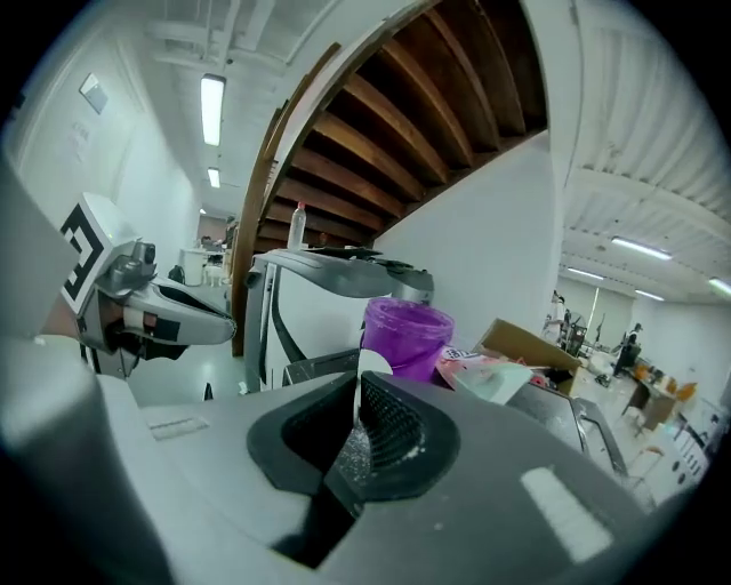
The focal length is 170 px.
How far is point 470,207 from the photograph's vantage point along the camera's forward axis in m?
1.222

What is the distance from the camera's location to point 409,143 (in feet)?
2.995

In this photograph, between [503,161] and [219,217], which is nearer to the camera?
[503,161]

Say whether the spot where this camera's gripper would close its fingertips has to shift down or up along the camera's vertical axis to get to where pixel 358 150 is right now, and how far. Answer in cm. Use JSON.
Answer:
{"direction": "up", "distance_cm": 92.8}

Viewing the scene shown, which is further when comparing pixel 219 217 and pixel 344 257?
pixel 219 217

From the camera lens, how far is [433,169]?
3.768 ft

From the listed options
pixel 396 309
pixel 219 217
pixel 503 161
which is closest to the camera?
pixel 396 309

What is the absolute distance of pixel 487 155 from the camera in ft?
3.363

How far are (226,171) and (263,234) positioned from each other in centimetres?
286.5

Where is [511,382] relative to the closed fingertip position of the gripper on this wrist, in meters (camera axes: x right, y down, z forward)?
(0.296, 0.132, 0.143)

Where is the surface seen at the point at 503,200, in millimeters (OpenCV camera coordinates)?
(1092, -674, 1039)

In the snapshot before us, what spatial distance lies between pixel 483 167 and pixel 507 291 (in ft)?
3.396

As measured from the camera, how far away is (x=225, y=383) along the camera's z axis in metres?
1.085

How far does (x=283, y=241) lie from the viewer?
5.471 ft

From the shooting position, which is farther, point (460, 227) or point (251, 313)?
point (460, 227)

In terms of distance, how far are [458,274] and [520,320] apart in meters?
0.601

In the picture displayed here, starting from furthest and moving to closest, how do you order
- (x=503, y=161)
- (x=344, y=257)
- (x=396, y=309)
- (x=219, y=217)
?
(x=219, y=217) → (x=503, y=161) → (x=344, y=257) → (x=396, y=309)

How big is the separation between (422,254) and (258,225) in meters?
1.506

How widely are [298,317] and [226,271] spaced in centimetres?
407.4

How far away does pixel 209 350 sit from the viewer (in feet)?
4.558

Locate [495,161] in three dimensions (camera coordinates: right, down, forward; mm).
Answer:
(1087, -1029, 1019)

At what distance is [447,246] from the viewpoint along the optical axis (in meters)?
1.382

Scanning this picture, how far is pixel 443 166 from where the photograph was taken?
119.2 centimetres

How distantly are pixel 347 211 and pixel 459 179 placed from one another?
1.043m

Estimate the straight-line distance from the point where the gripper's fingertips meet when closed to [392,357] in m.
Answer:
0.172

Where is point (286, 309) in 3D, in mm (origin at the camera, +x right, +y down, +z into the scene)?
(-276, 79, 593)

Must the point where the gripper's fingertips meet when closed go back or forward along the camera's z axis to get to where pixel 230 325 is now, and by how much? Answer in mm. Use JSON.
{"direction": "forward", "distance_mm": 38}
